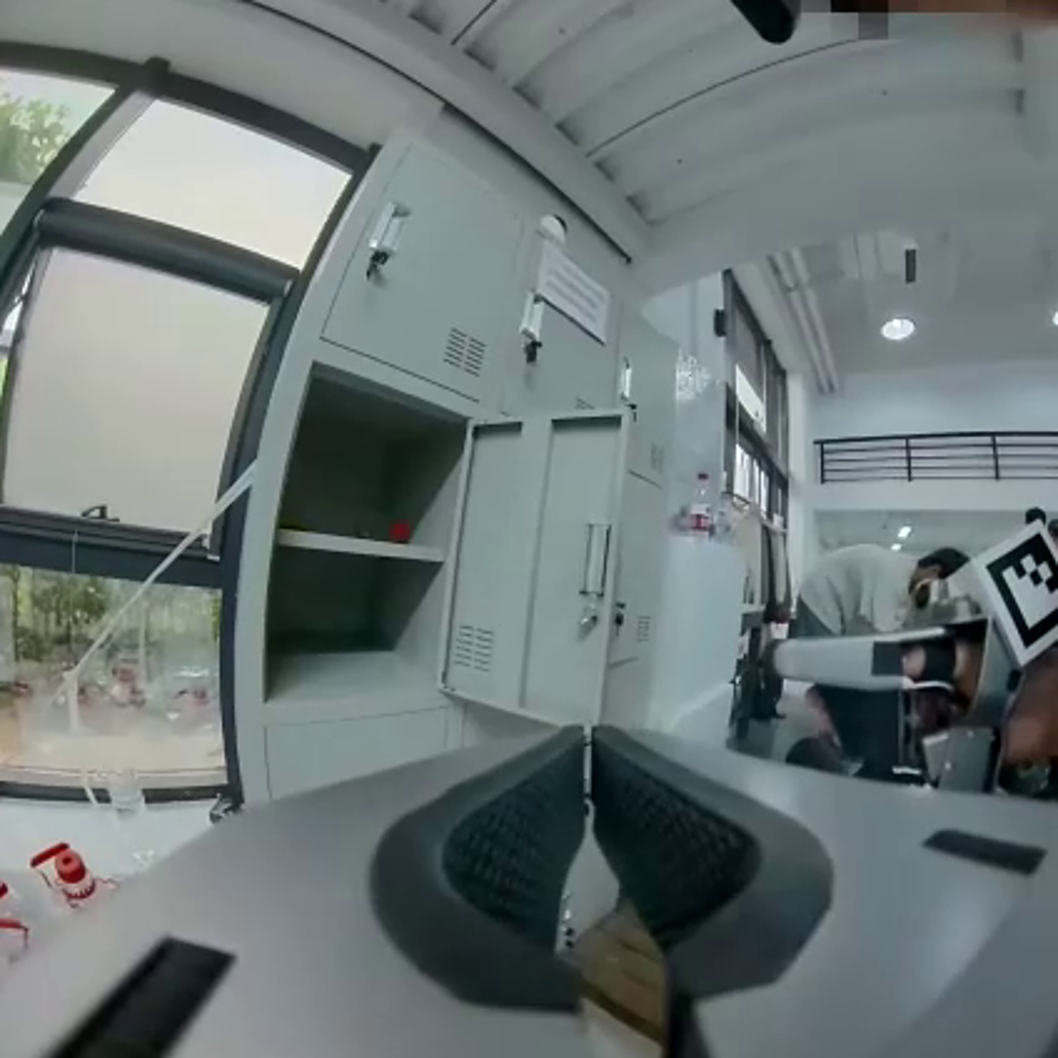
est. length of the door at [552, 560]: 40.5 centimeters.
